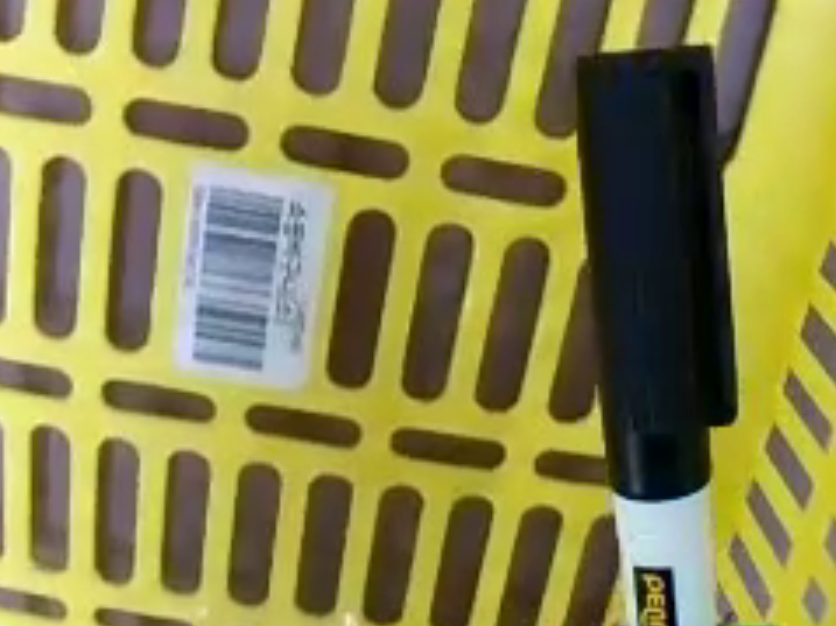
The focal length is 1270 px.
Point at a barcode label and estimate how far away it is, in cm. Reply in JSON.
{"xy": [260, 267], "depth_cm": 21.6}
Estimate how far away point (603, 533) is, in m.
0.24
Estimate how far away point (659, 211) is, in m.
0.13
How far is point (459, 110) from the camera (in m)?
0.21
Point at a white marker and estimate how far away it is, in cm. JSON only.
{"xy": [659, 424], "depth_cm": 13.5}
